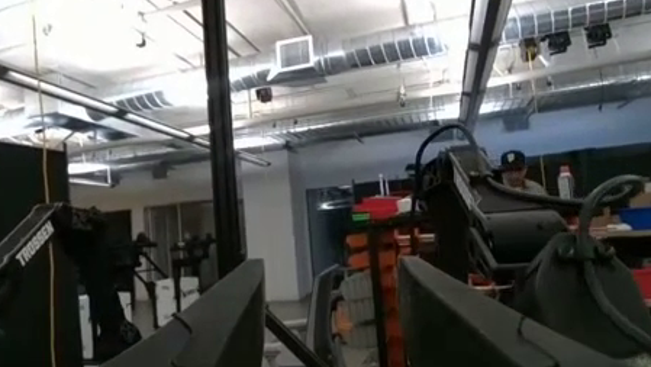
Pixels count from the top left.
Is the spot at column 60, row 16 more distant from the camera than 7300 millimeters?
No.
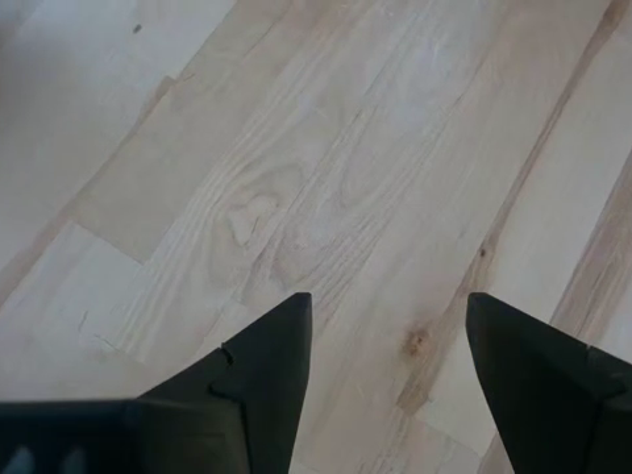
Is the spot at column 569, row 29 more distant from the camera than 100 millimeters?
Yes.
